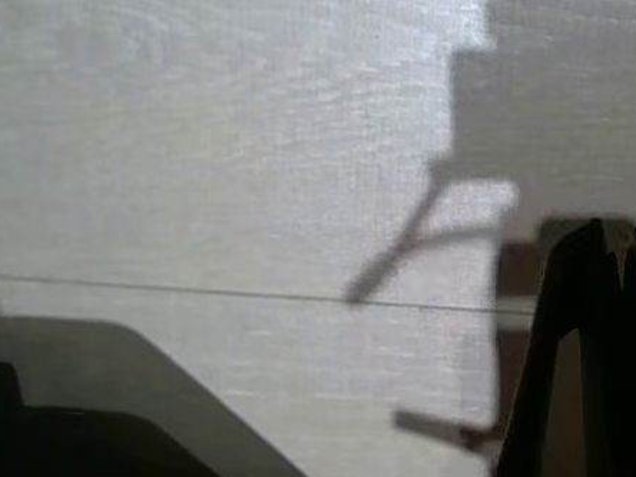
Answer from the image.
Estimate the camera's range to the point at (x=82, y=348). Use inches. Answer in a sentence.
Answer:
The point at (x=82, y=348) sits 20.8 inches from the camera.
Could you estimate how far the point at (x=141, y=116) is from the camera (inches)? Answer in a sentence.
Answer:
The z-distance from the camera to the point at (x=141, y=116) is 19.1 inches.
Estimate the distance from the camera to the point at (x=579, y=164). Use inches. Answer in a sentence.
Answer:
The distance between the lens and the point at (x=579, y=164) is 17.1 inches.
Tell me the distance between the point at (x=119, y=80) and the point at (x=47, y=0). Use inches. Answer in a sentence.
Answer:
From the point at (x=119, y=80) to the point at (x=47, y=0) it is 1.8 inches.
I'd like the distance from the camera to the point at (x=195, y=278). Use inches. Answer in a sentence.
Answer:
From where the picture was taken, the point at (x=195, y=278) is about 19.7 inches away.
Give the depth of the point at (x=119, y=80) relative to the camera. Use inches. Answer in a sentence.
Answer:
Measured from the camera, the point at (x=119, y=80) is 19.0 inches away.
Report the depth value at the point at (x=0, y=383). Use inches. Answer in a sentence.
Answer:
The camera sees the point at (x=0, y=383) at a depth of 21.3 inches.
